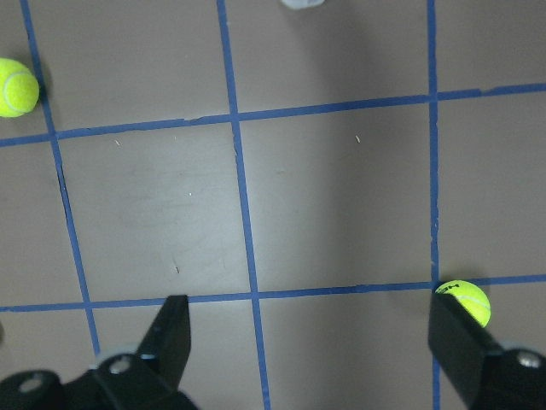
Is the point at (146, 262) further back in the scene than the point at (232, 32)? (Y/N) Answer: Y.
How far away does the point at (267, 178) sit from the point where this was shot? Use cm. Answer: About 50.9 cm.
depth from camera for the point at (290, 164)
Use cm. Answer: About 50.3 cm.
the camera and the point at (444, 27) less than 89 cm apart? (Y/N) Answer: Y.
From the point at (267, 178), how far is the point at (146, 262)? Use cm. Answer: About 20.4 cm.
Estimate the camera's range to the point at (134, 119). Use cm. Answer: About 50.2 cm.
